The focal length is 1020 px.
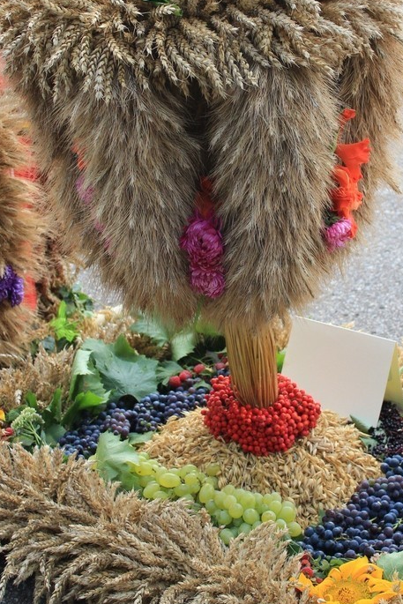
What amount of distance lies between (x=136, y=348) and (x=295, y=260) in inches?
37.6

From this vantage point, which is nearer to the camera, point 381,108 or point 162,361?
point 381,108

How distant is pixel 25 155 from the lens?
7.45ft

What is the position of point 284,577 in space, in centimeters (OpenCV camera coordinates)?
(14, 46, 175)

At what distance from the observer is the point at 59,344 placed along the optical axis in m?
2.53

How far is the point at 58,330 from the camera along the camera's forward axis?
2.53 meters

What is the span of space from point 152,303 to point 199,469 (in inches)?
17.6

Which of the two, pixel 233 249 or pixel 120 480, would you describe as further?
pixel 120 480

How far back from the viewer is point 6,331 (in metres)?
2.42

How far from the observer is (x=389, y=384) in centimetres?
221

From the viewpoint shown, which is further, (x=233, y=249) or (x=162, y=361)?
(x=162, y=361)

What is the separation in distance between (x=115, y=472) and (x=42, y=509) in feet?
0.60

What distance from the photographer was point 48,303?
106 inches

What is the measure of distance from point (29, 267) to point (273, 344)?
2.25 feet

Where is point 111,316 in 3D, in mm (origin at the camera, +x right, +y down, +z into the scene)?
(-227, 35, 2610)

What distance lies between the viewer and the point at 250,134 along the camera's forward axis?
1.57 m

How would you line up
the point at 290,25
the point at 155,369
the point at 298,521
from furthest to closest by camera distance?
1. the point at 155,369
2. the point at 298,521
3. the point at 290,25

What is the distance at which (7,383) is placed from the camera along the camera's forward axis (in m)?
2.31

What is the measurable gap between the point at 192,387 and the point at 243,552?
0.66 meters

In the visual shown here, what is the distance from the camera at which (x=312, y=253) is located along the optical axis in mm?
1709

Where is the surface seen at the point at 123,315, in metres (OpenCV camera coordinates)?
(-0.17, 0.03, 2.28)

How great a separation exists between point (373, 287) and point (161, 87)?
1.60 m

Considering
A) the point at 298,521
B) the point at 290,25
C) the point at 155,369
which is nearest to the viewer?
the point at 290,25
